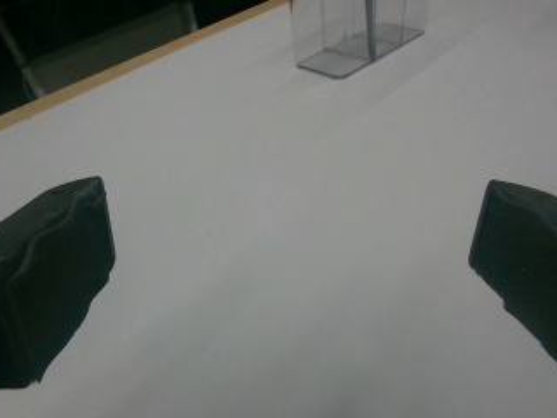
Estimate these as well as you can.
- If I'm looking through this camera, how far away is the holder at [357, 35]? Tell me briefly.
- It's roughly 31.6 cm from the lens.
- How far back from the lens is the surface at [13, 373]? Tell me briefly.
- Looks like 6.1 cm.
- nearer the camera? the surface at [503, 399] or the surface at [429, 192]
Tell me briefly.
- the surface at [503, 399]
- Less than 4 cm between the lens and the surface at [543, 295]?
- No
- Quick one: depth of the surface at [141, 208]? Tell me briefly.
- 23.5 cm.
